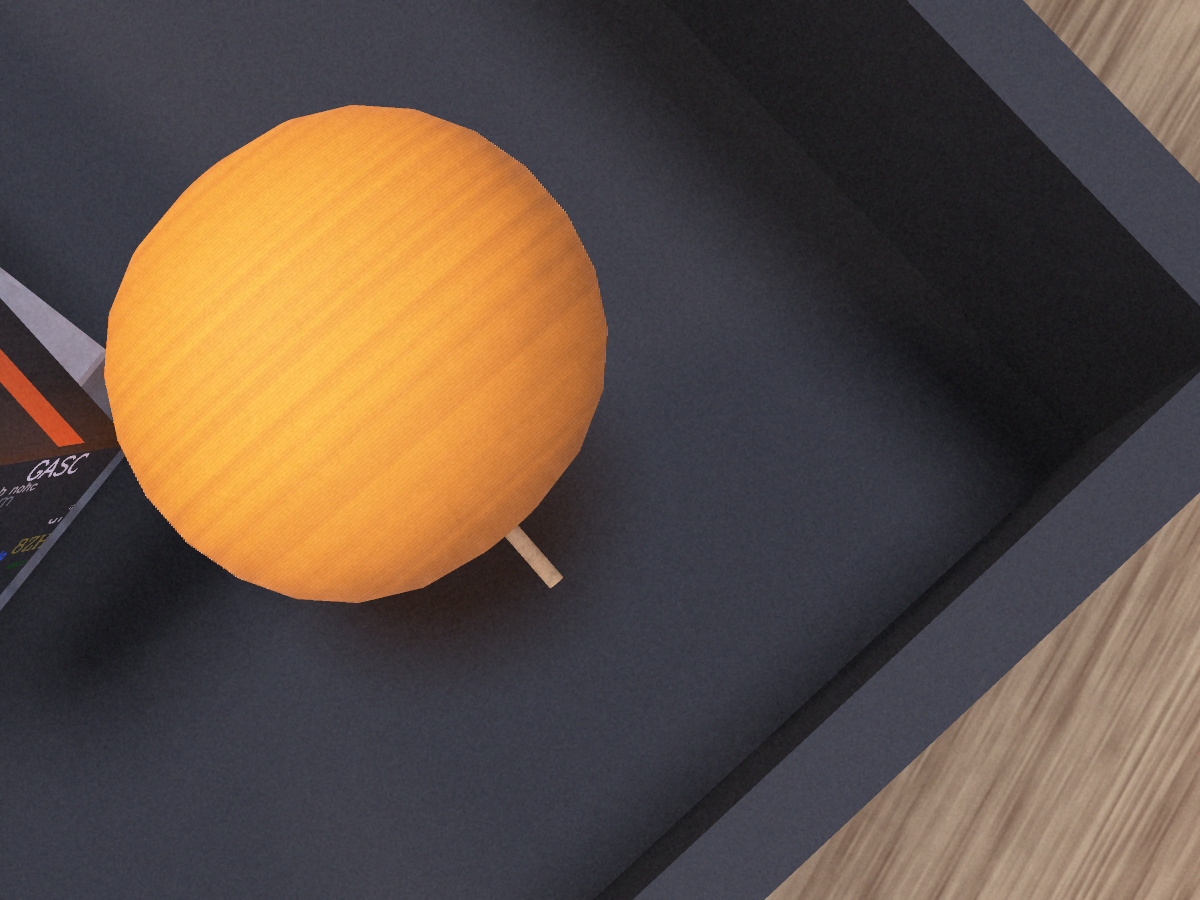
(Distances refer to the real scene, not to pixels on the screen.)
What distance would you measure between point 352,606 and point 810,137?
0.118 metres

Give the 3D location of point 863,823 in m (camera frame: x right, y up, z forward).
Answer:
(0.047, -0.067, 0.480)

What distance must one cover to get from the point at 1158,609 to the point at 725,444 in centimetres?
8.4

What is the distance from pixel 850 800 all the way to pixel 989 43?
10.7cm

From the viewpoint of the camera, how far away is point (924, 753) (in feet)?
1.581

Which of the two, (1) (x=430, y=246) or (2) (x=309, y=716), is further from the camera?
(2) (x=309, y=716)

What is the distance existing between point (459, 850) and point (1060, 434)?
132mm

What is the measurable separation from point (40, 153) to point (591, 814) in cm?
15.7

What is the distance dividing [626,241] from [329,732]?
0.104m

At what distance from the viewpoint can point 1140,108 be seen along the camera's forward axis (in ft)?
1.627

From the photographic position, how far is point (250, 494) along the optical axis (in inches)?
13.97

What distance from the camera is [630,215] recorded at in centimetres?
49.1

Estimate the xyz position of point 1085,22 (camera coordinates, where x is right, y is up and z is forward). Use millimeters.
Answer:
(90, 79, 498)

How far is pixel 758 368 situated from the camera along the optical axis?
487mm

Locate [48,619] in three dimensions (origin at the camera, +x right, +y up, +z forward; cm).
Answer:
(-9.9, -3.0, 48.2)

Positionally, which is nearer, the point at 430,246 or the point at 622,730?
the point at 430,246

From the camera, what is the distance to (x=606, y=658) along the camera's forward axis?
481 millimetres

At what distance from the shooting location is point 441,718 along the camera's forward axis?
0.480 metres

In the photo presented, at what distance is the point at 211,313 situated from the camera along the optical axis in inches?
13.83

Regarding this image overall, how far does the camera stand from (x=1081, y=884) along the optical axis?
1.571 feet
